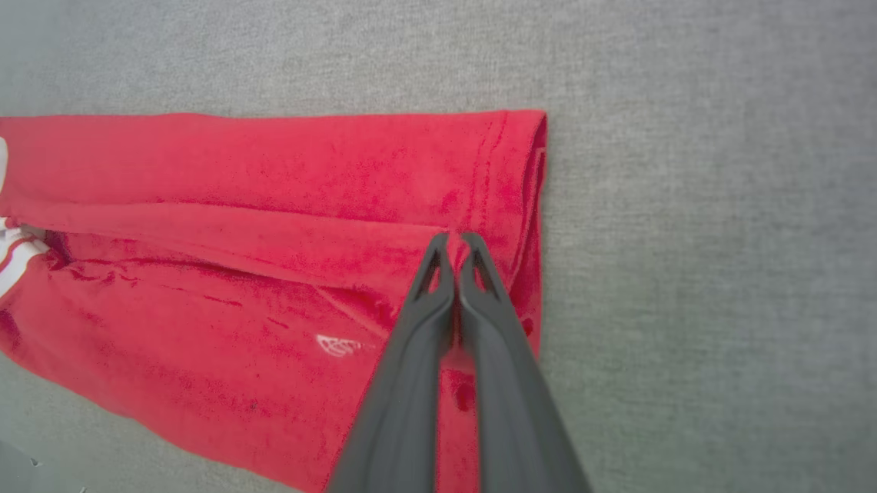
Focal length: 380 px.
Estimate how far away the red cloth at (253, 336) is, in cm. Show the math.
Physical size ≈ 15.3 cm
Edges: (253, 119), (254, 471)
Size in the image = √((254 - 253)² + (471 - 119)²) = 352 px
Depth = focal length × physical size / size in the image = 380 × 15.3 / 352 = 16.5 cm
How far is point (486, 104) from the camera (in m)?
0.146
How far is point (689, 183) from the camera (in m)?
0.121
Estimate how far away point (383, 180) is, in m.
0.144
